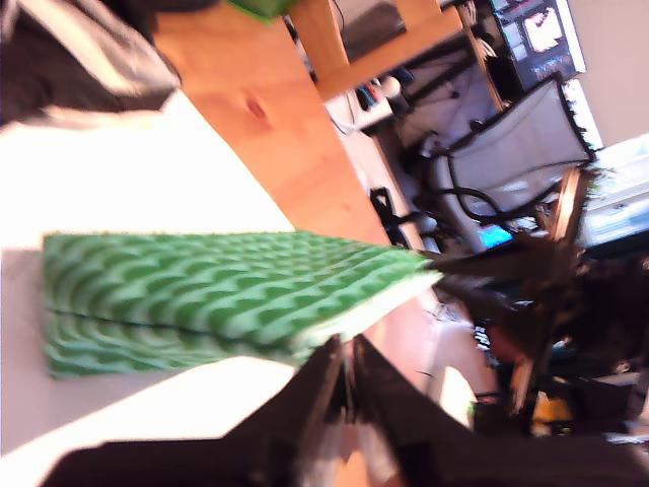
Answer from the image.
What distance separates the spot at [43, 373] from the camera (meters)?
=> 0.204 meters.
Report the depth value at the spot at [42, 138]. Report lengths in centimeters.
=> 23.7 centimeters.
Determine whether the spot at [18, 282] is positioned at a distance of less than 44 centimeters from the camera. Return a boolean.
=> True
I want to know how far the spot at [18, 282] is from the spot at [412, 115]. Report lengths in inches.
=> 124.1 inches.
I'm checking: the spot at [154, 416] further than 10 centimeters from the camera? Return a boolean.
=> True
